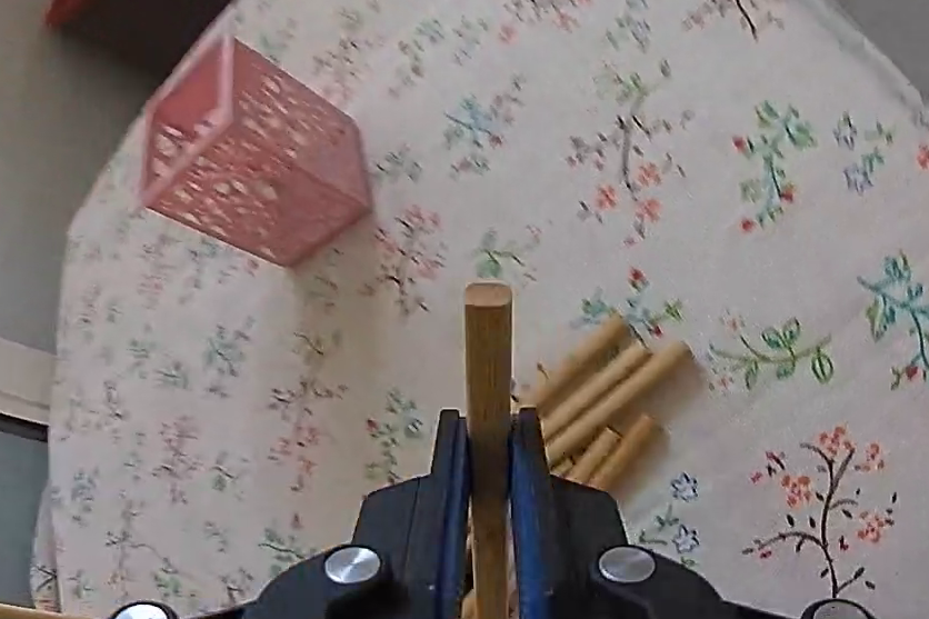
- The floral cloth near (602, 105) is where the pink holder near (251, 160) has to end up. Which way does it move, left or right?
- Right
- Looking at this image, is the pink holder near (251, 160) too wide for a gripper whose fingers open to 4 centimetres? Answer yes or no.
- Yes
